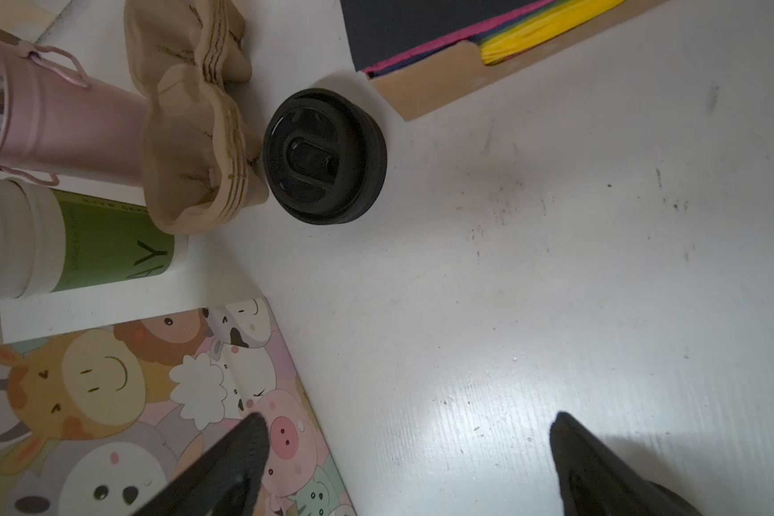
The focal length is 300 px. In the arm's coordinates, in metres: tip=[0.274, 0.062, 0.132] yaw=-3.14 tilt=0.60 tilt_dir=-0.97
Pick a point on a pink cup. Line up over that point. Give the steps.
Pink cup: at (64, 120)
Where the gripper would land: (468, 338)
Gap right in the image ≈ -0.313 m
Gap up in the image ≈ 0.159 m
Image right, in the arm's axes = (cos(yaw), sin(yaw)) = (cos(-3.14), sin(-3.14)) = (-1.000, -0.002)
Image up, in the arm's axes = (-sin(yaw), cos(yaw)) = (0.002, -1.000)
Move = gap right × image right + gap up × image up = -0.313 × (-1.000, -0.002) + 0.159 × (0.002, -1.000) = (0.313, -0.158) m
New position = tip + move = (0.274, 0.062) + (0.313, -0.158) = (0.587, -0.096) m
Distance to move = √(0.313² + (-0.158)²) = 0.351 m
Lined up to begin with (within 0.02 m)? 0.351 ≥ 0.02, so no
